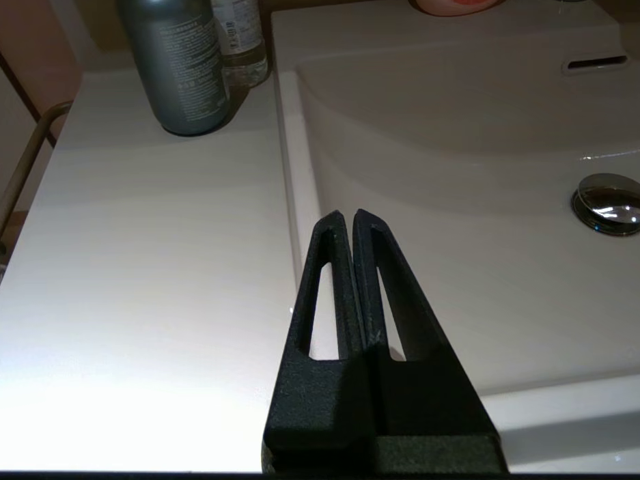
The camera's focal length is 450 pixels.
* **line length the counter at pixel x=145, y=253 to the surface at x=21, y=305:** 9.7 centimeters.
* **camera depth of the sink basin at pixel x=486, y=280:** 37.9 centimeters.
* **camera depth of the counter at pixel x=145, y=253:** 35.3 centimeters.
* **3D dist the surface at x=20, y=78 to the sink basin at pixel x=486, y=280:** 58.8 centimeters.
